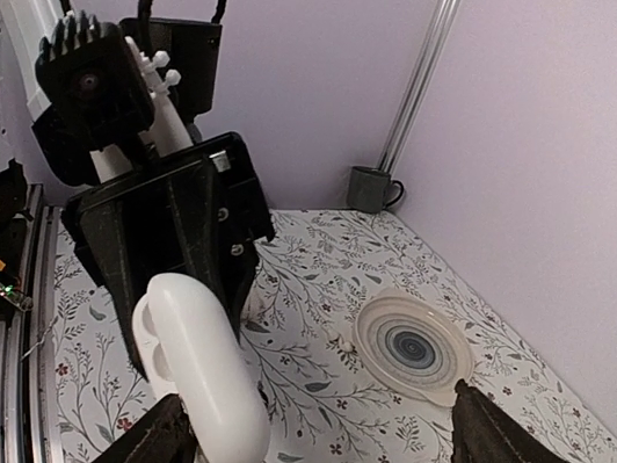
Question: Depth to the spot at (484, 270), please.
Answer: The camera is 70.9 centimeters from the spot at (484, 270).

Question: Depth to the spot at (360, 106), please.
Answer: The camera is 80.7 centimeters from the spot at (360, 106).

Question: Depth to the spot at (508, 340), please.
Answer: The camera is 61.5 centimeters from the spot at (508, 340).

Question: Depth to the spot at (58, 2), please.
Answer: The camera is 23.3 centimeters from the spot at (58, 2).

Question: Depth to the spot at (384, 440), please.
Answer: The camera is 39.7 centimeters from the spot at (384, 440).

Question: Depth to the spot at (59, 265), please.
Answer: The camera is 46.2 centimeters from the spot at (59, 265).

